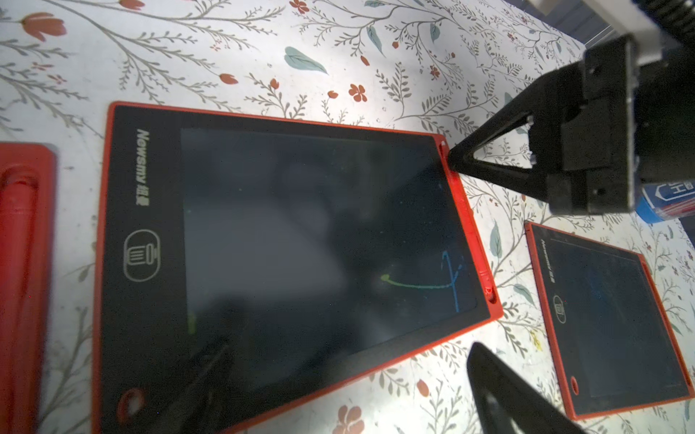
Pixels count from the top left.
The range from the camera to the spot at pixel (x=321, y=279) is 5.2 inches.
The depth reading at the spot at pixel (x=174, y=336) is 3.9 inches.
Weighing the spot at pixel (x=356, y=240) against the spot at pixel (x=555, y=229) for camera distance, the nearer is the spot at pixel (x=356, y=240).
